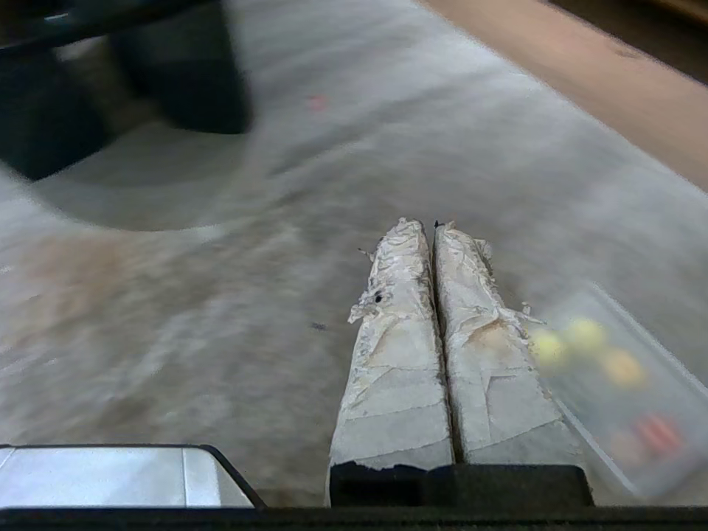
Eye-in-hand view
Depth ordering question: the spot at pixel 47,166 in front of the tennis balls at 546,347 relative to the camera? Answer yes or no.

no

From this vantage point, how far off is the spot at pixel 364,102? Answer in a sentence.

I'd estimate 1195 millimetres.

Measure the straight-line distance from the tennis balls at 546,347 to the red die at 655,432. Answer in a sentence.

It comes to 191 millimetres.

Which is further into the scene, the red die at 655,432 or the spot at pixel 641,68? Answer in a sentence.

The spot at pixel 641,68 is further away.

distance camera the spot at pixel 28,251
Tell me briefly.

Roughly 1019 millimetres from the viewpoint.

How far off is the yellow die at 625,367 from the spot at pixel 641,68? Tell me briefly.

roughly 871 millimetres

